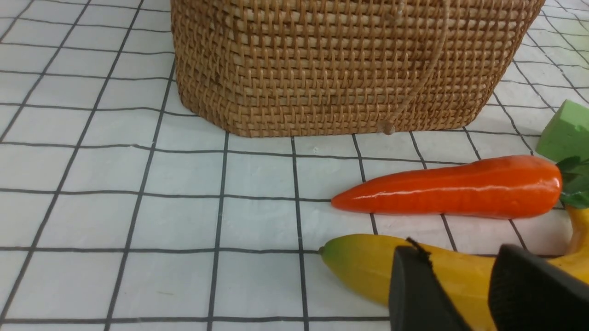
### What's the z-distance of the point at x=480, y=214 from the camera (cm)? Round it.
About 27 centimeters

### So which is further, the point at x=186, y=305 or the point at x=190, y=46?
The point at x=190, y=46

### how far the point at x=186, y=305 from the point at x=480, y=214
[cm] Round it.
About 19 centimeters

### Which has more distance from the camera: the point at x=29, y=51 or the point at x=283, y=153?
The point at x=29, y=51

